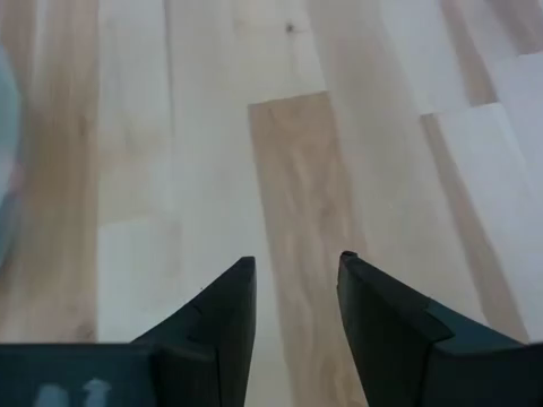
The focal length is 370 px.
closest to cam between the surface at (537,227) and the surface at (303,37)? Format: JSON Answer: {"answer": "surface at (537,227)"}
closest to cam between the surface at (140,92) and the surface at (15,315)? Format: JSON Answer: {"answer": "surface at (15,315)"}
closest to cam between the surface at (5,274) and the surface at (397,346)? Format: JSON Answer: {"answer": "surface at (397,346)"}
